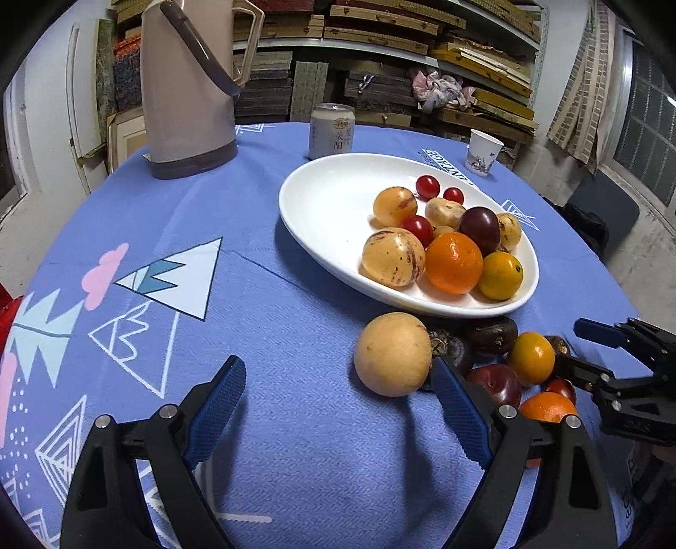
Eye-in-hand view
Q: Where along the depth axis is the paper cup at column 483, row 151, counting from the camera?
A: 39.5 centimeters.
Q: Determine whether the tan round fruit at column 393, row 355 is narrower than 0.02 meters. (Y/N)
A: N.
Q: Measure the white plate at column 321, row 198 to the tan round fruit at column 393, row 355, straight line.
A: 18.7 centimeters.
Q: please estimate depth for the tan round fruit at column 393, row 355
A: 11.9 centimeters.
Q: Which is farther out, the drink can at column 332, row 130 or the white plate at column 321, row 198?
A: The drink can.
